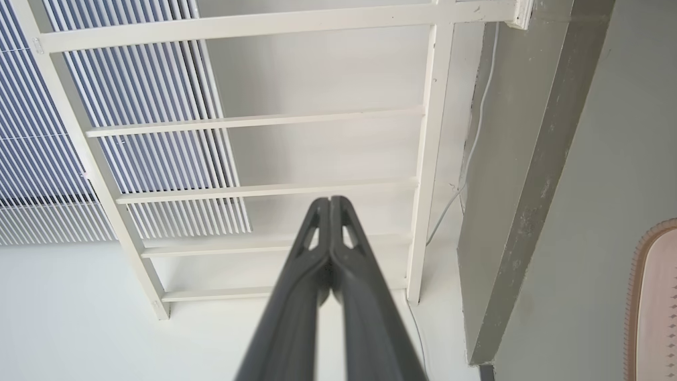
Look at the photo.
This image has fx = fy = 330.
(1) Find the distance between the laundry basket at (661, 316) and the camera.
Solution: 14.9 inches
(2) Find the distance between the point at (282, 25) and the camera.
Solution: 24.9 inches
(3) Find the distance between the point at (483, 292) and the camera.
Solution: 36.8 inches
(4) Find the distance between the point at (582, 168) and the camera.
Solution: 24.8 inches
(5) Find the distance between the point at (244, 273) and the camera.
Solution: 42.4 inches
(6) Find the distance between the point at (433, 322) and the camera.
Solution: 42.5 inches
